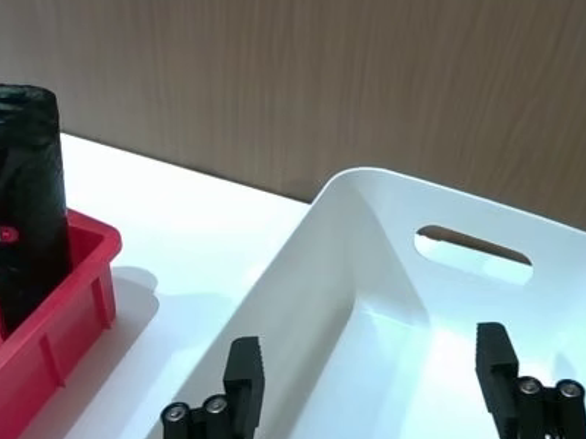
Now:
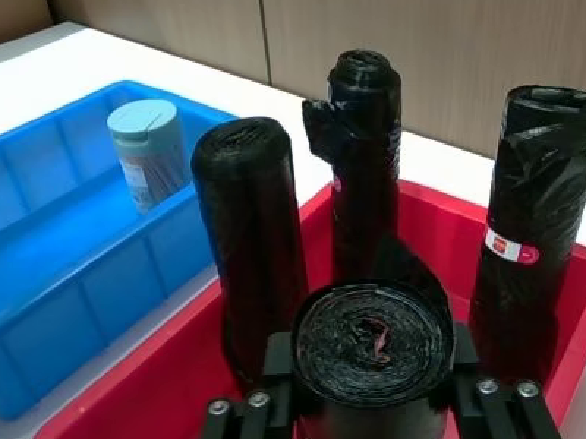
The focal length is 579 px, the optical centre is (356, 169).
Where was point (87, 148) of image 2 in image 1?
out of view
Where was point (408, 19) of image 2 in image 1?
out of view
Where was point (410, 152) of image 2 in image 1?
hidden
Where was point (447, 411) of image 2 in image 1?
on the gripper
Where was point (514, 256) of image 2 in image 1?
out of view
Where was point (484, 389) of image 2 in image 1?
on the gripper
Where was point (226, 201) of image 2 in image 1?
out of view
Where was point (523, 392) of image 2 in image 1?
on the gripper
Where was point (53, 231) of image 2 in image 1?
out of view
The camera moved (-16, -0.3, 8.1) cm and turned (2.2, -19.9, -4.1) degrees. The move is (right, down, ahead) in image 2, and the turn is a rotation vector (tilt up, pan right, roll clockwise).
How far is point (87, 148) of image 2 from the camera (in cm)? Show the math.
Same point in image 1: out of view, so can't triangulate
Depth by eye ≈ 47.2 cm
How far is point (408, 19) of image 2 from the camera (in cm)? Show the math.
Same point in image 1: out of view, so can't triangulate
Depth by eye ≈ 49.7 cm
